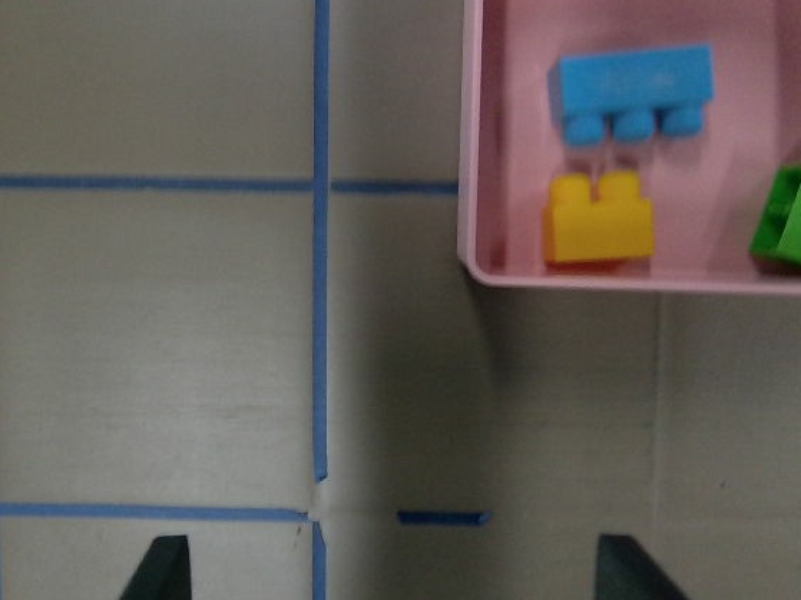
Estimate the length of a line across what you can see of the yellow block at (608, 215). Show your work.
Real size ≈ 6.7 cm
Endpoints: (544, 219), (651, 213)
Size in the image = √((651 − 544)² + (219 − 213)²) = 107 px
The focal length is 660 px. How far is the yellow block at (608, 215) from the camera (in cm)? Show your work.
Distance = focal length × real size / size in the image = 660 × 6.7 / 107 = 41.3 cm
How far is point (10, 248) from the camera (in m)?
0.47
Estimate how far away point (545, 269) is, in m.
0.46
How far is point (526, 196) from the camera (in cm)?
45.9
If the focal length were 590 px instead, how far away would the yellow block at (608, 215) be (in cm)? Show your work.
Distance = focal length × real size / size in the image = 590 × 6.7 / 107 = 36.9 cm
